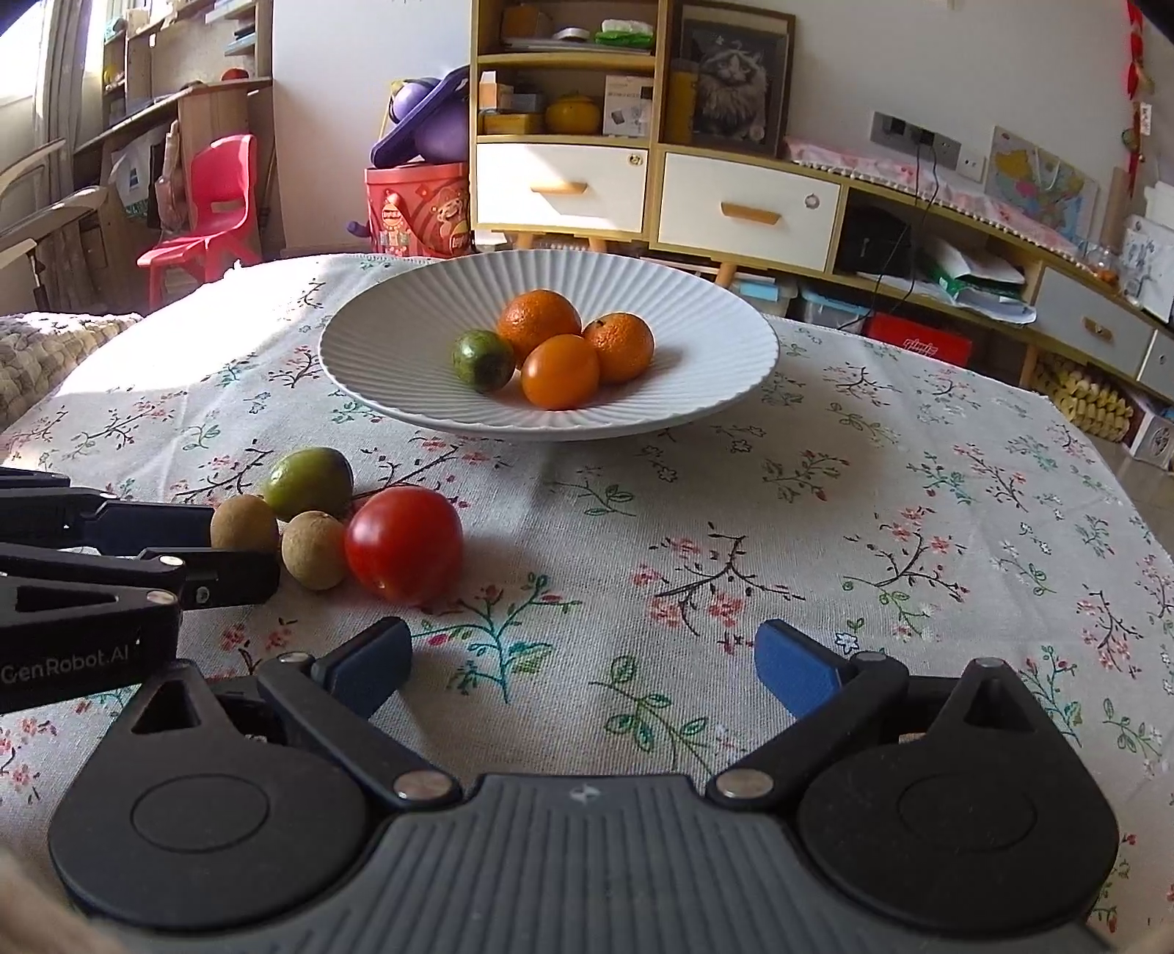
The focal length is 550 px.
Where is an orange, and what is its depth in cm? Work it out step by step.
Position in the image: (560, 372)
Opposite edges: (522, 372), (599, 372)
Apparent span = 599 - 522 = 77 px
Actual span ≈ 3.3 cm
Distance = focal length × actual span / apparent span = 550 × 3.3 / 77 = 23.6 cm
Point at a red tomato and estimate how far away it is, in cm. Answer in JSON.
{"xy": [405, 548], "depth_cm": 14.8}
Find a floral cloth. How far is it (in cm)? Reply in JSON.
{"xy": [915, 508], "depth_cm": 21.5}
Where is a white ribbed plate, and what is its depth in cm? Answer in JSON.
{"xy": [389, 343], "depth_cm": 24.5}
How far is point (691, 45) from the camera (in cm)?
91.4
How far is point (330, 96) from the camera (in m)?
1.118
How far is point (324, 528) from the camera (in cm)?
15.8
